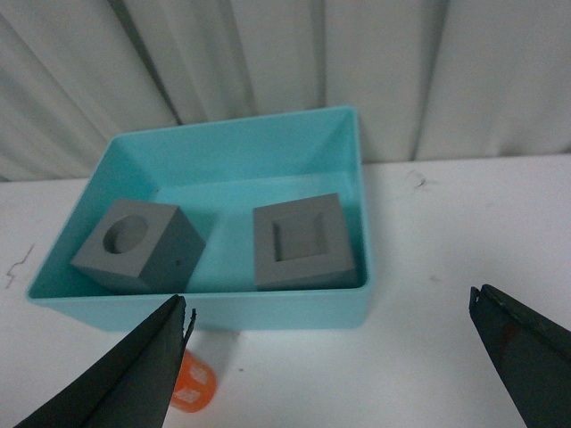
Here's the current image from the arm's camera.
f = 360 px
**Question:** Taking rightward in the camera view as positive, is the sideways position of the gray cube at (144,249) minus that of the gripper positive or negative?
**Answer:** negative

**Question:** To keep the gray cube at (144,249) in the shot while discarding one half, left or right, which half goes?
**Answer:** right

